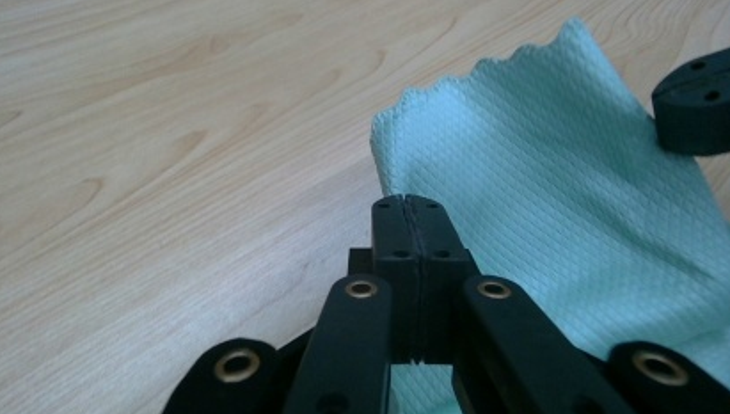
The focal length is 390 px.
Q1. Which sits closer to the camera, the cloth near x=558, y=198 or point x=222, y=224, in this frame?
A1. the cloth near x=558, y=198

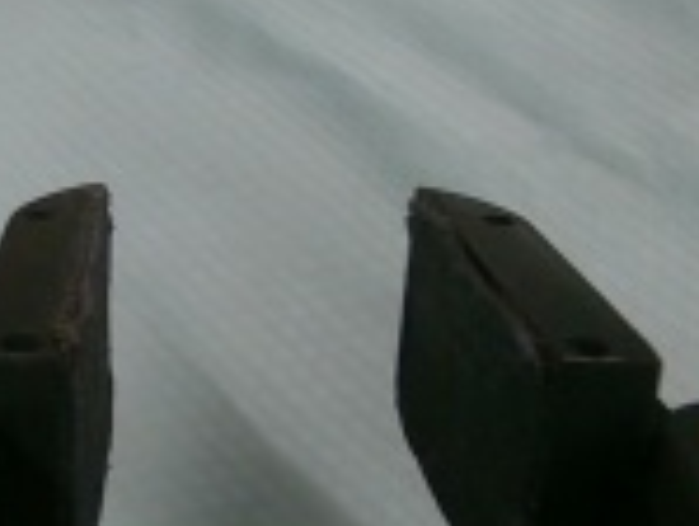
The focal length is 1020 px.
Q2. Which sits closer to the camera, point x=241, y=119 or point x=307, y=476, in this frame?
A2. point x=307, y=476

